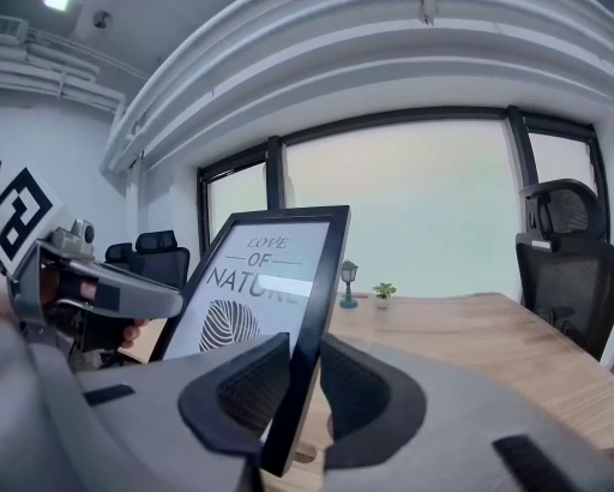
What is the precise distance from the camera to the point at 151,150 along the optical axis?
140.0 cm

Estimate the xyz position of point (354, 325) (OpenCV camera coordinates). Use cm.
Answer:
(15.1, 25.4, 53.9)

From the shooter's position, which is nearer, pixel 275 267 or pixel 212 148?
pixel 275 267

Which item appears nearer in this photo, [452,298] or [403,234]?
[452,298]

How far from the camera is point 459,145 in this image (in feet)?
2.679

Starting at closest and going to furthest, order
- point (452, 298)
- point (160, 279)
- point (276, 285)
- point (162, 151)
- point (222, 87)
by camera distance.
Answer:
point (276, 285) → point (452, 298) → point (222, 87) → point (160, 279) → point (162, 151)

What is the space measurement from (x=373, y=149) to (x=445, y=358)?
114.4cm

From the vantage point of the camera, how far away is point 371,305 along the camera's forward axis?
685 millimetres

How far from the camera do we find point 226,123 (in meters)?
1.084

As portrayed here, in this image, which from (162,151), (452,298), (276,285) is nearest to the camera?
(276,285)

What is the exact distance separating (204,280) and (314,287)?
0.350ft

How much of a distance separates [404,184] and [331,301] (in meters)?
1.115

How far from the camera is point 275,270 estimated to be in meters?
0.145

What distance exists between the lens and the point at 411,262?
1.002 m

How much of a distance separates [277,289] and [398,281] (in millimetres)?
1098

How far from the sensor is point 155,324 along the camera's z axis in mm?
541

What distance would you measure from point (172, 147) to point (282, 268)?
204.0cm

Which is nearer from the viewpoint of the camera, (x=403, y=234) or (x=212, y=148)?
(x=403, y=234)

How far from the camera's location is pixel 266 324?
0.124m

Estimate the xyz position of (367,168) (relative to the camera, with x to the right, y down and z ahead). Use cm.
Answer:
(38.6, -49.3, 107.0)

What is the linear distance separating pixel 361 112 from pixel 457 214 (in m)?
0.842

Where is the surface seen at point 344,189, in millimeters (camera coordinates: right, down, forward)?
(248, -374, 1142)

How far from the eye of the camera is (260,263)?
0.152m
